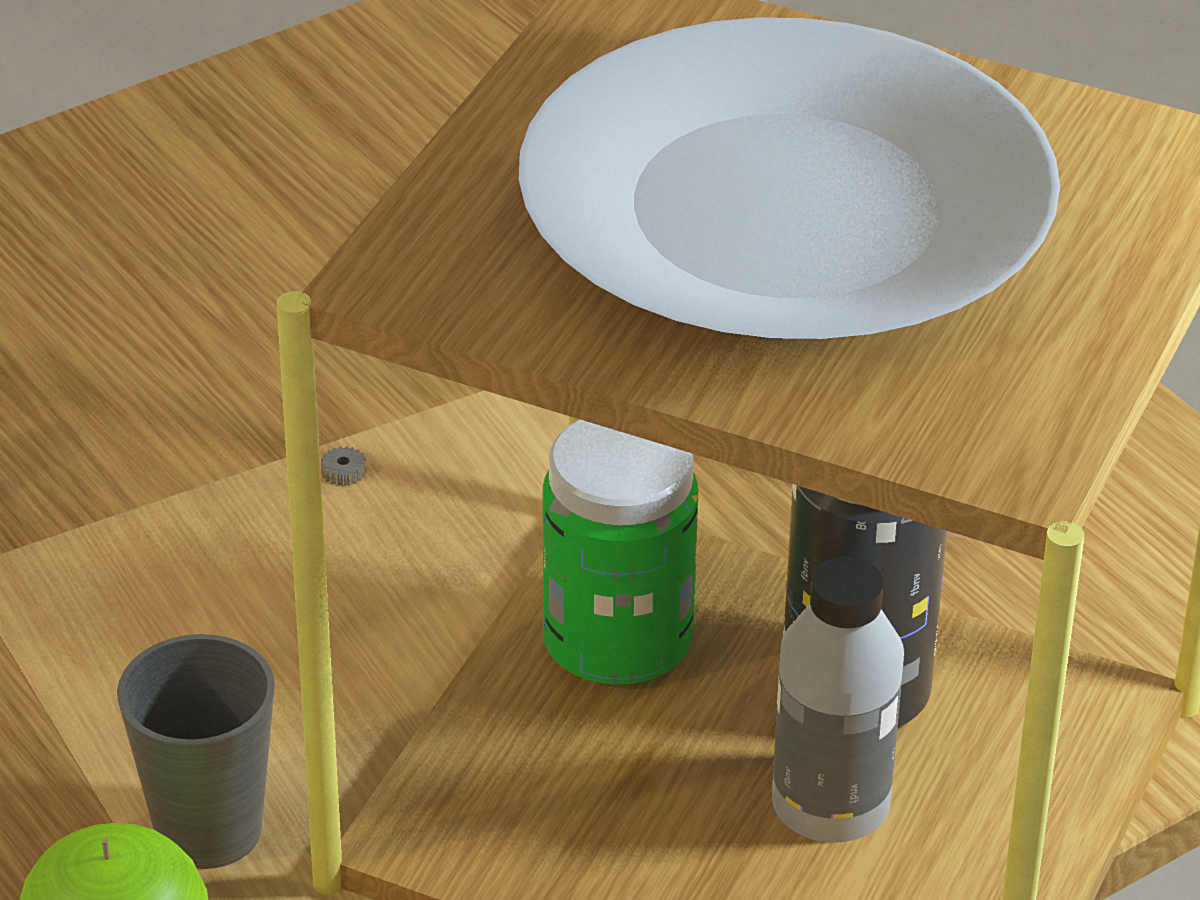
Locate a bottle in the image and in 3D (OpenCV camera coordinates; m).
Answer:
[838,707], at (0.100, 0.108, 1.498)

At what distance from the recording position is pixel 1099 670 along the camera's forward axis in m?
1.634

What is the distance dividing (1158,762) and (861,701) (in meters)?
0.186

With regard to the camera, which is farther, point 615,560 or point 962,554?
point 962,554

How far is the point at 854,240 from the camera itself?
4.481 ft

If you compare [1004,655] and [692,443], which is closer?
[692,443]

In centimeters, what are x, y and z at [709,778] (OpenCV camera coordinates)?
(4.8, 14.5, 158.0)

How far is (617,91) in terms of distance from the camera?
142.0 centimetres

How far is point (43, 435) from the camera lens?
177.6 centimetres

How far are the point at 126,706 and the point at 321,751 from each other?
8.8 cm

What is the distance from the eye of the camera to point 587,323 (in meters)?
1.332

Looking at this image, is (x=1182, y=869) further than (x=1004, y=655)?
Yes

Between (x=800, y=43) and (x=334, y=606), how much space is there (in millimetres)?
396

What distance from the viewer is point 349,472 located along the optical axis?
5.727 ft

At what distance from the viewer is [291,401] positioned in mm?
1365

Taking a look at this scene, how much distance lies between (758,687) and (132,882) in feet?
1.049

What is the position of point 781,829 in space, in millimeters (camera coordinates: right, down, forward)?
(79, 166, 1557)

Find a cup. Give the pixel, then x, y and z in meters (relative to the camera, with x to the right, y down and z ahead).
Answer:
(207, 773), at (-0.166, 0.137, 1.507)

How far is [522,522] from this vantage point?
173.0 cm
